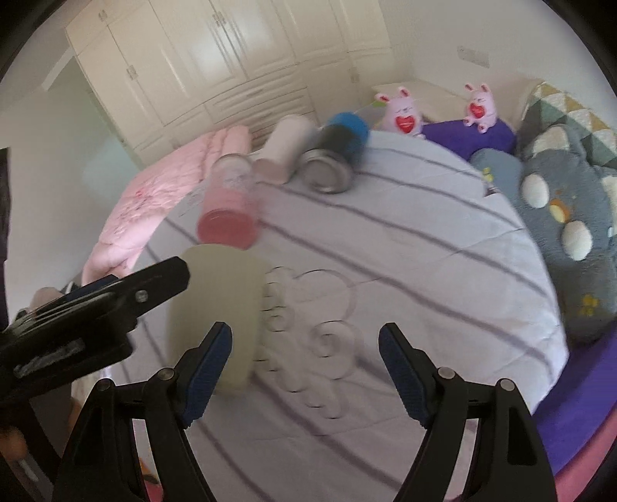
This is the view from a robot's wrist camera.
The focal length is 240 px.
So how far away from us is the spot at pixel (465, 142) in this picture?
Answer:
0.512 meters.
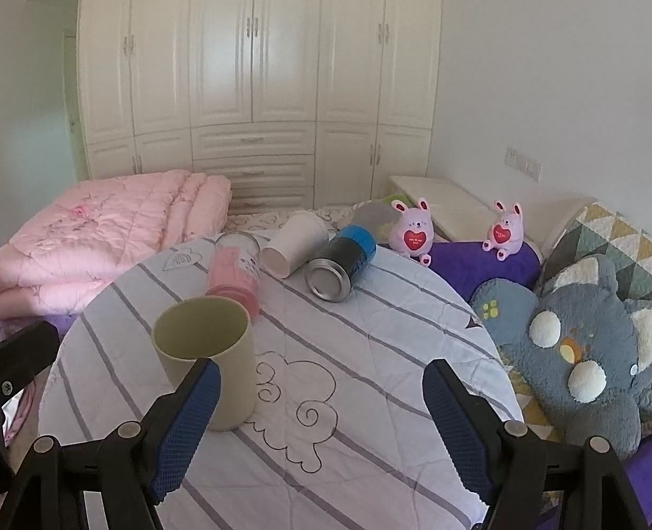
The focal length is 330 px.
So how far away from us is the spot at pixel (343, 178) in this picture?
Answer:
2.122 meters.
